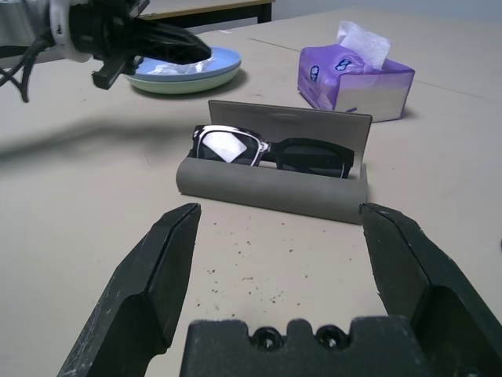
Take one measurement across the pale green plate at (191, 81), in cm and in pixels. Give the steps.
True size ~ 14.3 cm
Edges: (134, 86), (231, 78)
Size in the image = sqrt((231 - 134)**2 + (86 - 78)**2) = 97 px
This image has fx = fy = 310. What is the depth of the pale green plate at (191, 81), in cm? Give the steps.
Depth = focal length * true size / size in the image = 310 * 14.3 / 97 = 45.7 cm
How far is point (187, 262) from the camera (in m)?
0.11
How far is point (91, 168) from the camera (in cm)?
29.8
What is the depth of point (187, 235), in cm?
10.8
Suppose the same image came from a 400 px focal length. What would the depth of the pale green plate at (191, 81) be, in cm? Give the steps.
Depth = focal length * true size / size in the image = 400 * 14.3 / 97 = 59.0 cm
